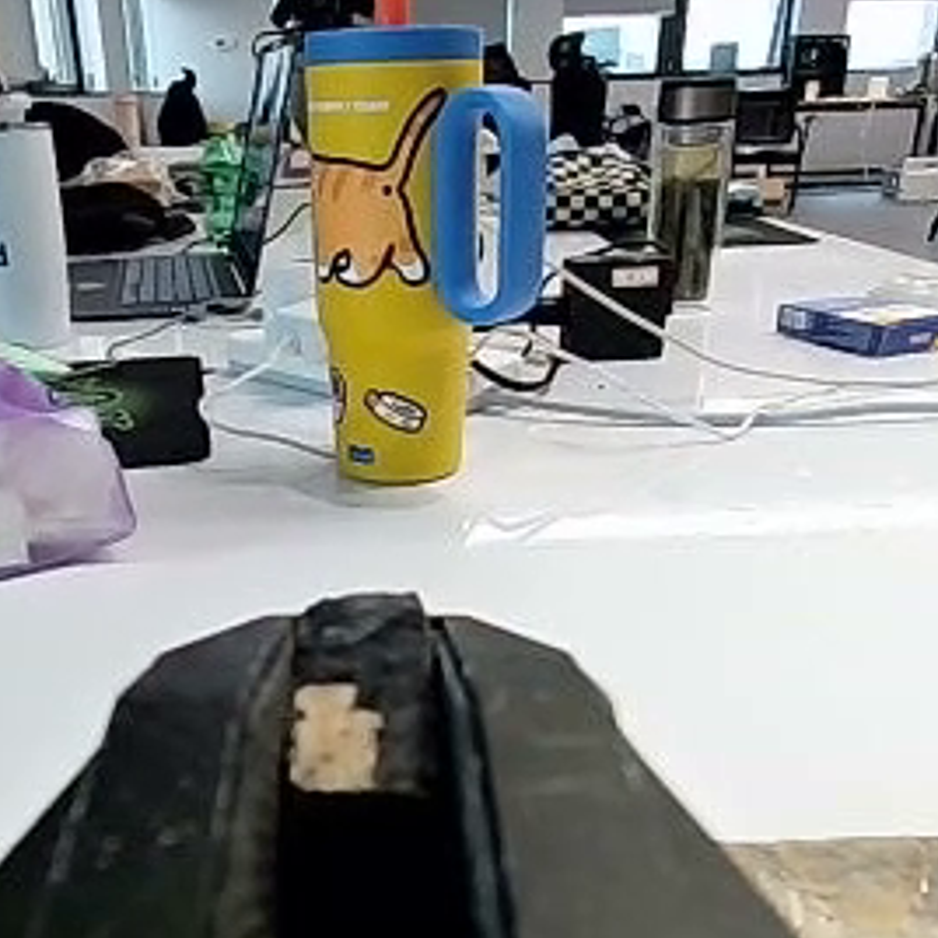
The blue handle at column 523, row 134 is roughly 1.8 inches across.
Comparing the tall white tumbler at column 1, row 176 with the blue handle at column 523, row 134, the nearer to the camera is the blue handle.
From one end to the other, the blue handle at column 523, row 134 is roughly 3.4 inches.
